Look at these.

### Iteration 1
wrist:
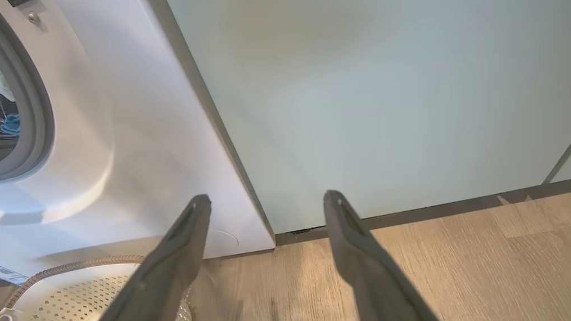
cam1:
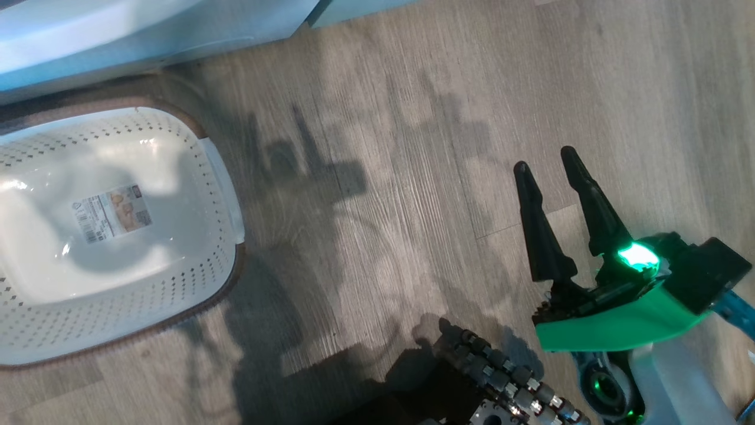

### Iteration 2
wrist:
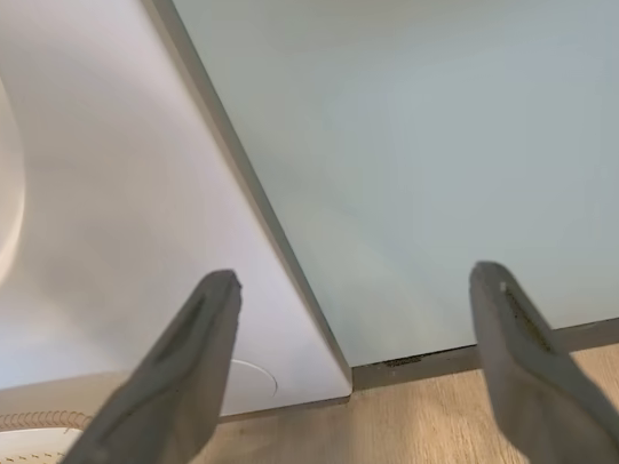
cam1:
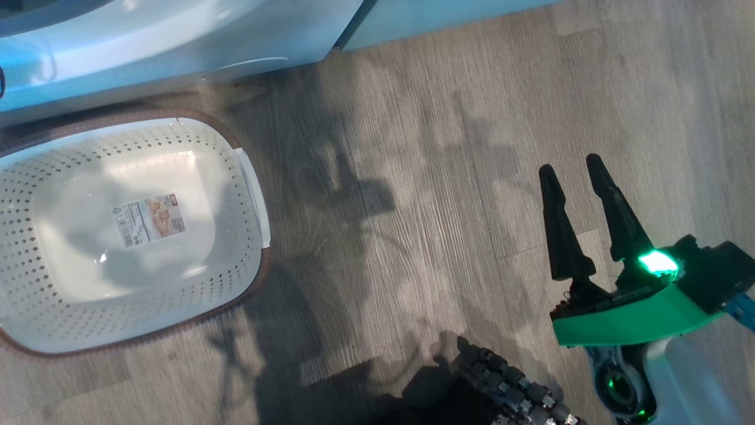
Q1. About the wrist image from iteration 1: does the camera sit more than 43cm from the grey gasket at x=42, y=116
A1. No

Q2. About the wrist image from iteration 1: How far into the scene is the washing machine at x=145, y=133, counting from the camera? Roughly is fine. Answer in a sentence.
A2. That's 28cm.

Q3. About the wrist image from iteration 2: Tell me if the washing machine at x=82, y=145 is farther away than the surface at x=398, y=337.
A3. No

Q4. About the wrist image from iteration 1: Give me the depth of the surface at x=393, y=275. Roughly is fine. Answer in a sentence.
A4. I'd say 7cm.

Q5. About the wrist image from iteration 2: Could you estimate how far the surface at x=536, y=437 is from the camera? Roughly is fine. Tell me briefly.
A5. 8cm or so.

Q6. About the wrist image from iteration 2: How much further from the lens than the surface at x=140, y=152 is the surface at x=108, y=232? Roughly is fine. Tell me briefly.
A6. 5cm behind.

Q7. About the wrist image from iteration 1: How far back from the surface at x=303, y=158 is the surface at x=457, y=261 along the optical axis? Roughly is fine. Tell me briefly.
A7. Around 13cm deeper.

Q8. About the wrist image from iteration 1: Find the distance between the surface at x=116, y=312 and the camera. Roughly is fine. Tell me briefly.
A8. Approximately 6cm.

